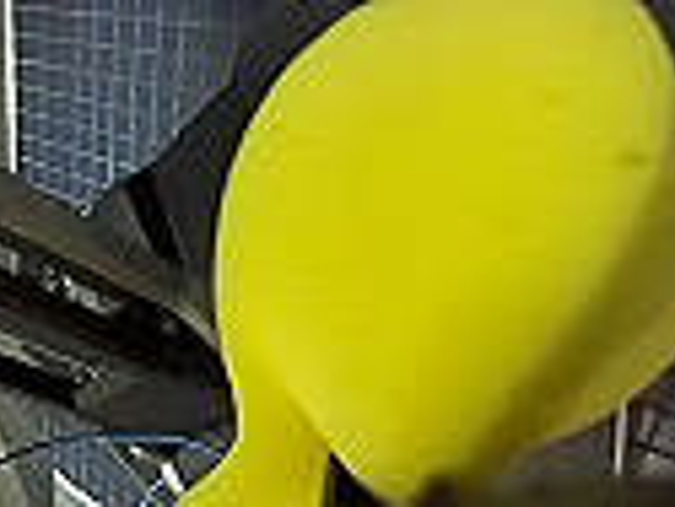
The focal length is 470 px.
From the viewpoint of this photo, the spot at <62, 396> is 11.7 inches away.
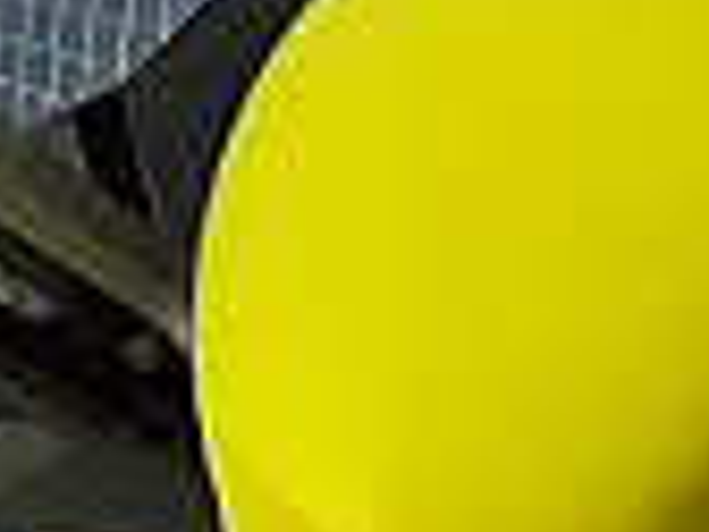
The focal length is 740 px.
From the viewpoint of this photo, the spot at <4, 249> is 8.7 inches away.
